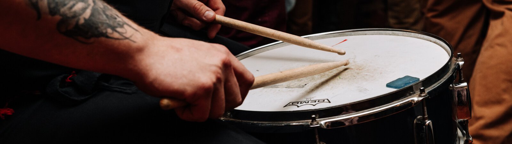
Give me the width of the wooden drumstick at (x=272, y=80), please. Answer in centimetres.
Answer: 1.4 centimetres
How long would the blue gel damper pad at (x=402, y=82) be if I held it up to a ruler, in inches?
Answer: 2.0 inches
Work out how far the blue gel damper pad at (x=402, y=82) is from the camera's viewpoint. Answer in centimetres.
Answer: 80.8 centimetres
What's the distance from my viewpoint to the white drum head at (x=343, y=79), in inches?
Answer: 34.6 inches
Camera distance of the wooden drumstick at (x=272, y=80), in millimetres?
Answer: 782 millimetres
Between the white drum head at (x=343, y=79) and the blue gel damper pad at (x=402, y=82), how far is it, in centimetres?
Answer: 10.2 centimetres
